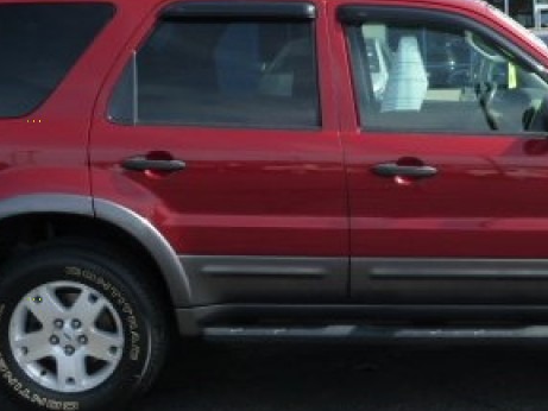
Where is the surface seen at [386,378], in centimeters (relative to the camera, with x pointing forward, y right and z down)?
(475, 55, 84)

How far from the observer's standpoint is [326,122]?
409cm

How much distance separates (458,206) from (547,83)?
2.15 ft

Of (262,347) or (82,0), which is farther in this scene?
(262,347)

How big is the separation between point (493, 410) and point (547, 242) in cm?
83

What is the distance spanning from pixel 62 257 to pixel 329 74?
1370 millimetres

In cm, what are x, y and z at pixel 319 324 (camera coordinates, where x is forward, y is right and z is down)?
(423, 20, 51)

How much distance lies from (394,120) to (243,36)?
766 millimetres

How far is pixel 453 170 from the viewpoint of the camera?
3952mm

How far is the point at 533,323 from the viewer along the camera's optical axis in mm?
4100

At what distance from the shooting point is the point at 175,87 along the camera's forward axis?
14.0ft

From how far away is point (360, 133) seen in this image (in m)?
4.05

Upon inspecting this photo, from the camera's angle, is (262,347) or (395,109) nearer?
(395,109)

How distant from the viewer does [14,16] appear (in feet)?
14.6

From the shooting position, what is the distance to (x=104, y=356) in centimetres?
430

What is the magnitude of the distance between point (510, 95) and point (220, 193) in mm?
1299

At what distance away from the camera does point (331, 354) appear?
514 centimetres

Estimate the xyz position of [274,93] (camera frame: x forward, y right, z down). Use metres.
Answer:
(4.18, 0.00, -0.48)

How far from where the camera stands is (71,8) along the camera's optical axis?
440 cm

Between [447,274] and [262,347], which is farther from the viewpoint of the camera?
[262,347]

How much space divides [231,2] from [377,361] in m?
1.96
